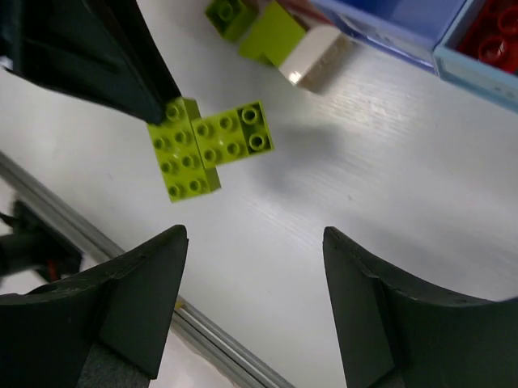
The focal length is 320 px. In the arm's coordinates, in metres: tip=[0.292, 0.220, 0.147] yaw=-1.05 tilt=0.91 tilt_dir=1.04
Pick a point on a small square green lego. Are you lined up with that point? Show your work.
Small square green lego: pixel (231, 16)
Going straight down, the gripper lands at: (345, 200)
Error right in the image ≈ -0.090 m
Error up in the image ≈ 0.149 m
Image right, in the arm's axes = (cos(yaw), sin(yaw)) = (cos(-1.05), sin(-1.05)) = (0.498, -0.867)
Image up, in the arm's axes = (-sin(yaw), cos(yaw)) = (0.867, 0.498)
Move = error right × image right + error up × image up = -0.090 × (0.498, -0.867) + 0.149 × (0.867, 0.498) = (0.084, 0.152) m
Target = tip + move = (0.292, 0.220) + (0.084, 0.152) = (0.376, 0.372) m
Distance to move = √(0.084² + 0.152²) = 0.174 m
Lined up (within 0.02 m)? 0.174 ≥ 0.02, so no
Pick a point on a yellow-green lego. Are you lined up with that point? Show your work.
Yellow-green lego: pixel (188, 179)
Going straight down, the gripper lands at: (345, 200)
Error right in the image ≈ -0.071 m
Error up in the image ≈ 0.020 m
Image right, in the arm's axes = (cos(yaw), sin(yaw)) = (cos(-1.05), sin(-1.05)) = (0.498, -0.867)
Image up, in the arm's axes = (-sin(yaw), cos(yaw)) = (0.867, 0.498)
Move = error right × image right + error up × image up = -0.071 × (0.498, -0.867) + 0.020 × (0.867, 0.498) = (-0.018, 0.072) m
Target = tip + move = (0.292, 0.220) + (-0.018, 0.072) = (0.274, 0.292) m
Distance to move = √((-0.018)² + 0.072²) = 0.074 m
Lined up (within 0.02 m)? 0.074 ≥ 0.02, so no
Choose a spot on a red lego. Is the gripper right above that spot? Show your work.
Red lego: pixel (490, 40)
Going straight down, the gripper lands at: (345, 200)
Error right in the image ≈ 0.089 m
Error up in the image ≈ 0.100 m
Image right, in the arm's axes = (cos(yaw), sin(yaw)) = (cos(-1.05), sin(-1.05)) = (0.498, -0.867)
Image up, in the arm's axes = (-sin(yaw), cos(yaw)) = (0.867, 0.498)
Move = error right × image right + error up × image up = 0.089 × (0.498, -0.867) + 0.100 × (0.867, 0.498) = (0.131, -0.027) m
Target = tip + move = (0.292, 0.220) + (0.131, -0.027) = (0.423, 0.193) m
Distance to move = √(0.131² + (-0.027)²) = 0.134 m
Lined up (within 0.02 m)? 0.134 ≥ 0.02, so no
